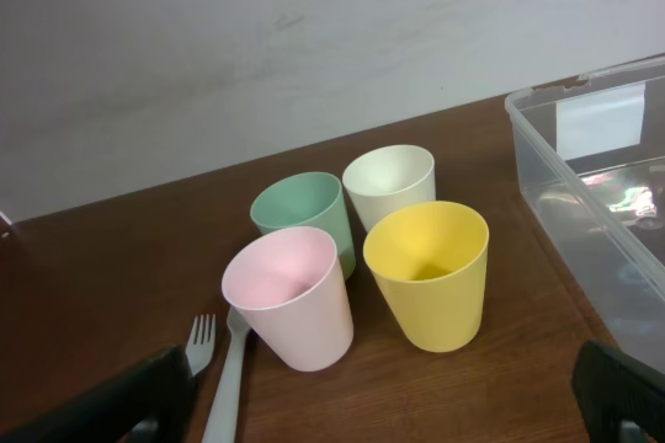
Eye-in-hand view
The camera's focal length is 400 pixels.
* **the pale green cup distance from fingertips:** 28.7 cm.
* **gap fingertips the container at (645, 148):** 39.7 cm.
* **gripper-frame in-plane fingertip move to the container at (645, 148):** Right 24.9 cm; down 3.3 cm.
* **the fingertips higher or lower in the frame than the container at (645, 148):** Lower.
